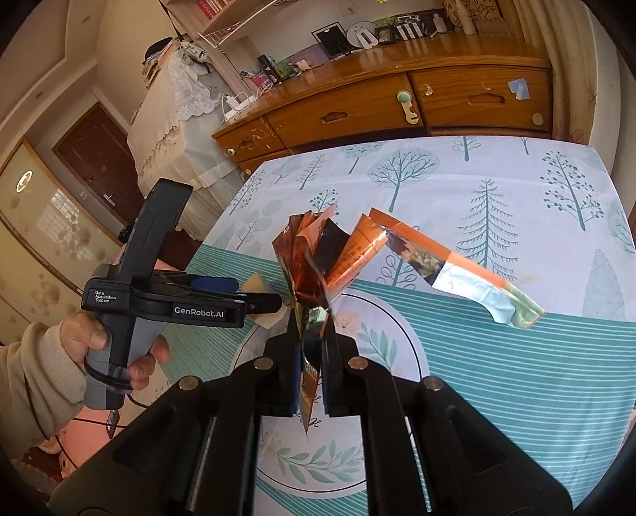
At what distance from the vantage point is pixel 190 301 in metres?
0.15

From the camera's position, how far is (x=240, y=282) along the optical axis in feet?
1.04

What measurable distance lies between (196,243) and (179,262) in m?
0.27

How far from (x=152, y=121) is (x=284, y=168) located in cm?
131.6

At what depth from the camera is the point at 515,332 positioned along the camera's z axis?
12.5 centimetres

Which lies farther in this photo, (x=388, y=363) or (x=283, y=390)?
(x=388, y=363)

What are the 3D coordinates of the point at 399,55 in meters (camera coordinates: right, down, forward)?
(0.224, -0.497, 0.450)

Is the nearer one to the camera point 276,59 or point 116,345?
point 116,345

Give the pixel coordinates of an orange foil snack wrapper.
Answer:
(318,261)

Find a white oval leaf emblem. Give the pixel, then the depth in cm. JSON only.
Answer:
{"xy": [381, 349], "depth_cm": 17.8}

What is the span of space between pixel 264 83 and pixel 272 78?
50mm

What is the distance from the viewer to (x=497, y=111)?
34.5 cm

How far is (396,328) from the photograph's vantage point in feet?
0.60

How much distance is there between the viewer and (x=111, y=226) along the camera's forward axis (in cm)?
236.0

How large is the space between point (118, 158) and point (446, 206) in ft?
11.93

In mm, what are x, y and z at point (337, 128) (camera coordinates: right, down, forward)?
(74, -348, 636)

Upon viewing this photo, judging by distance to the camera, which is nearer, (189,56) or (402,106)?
(402,106)

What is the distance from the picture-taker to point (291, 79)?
896mm

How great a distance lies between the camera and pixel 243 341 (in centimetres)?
25.2
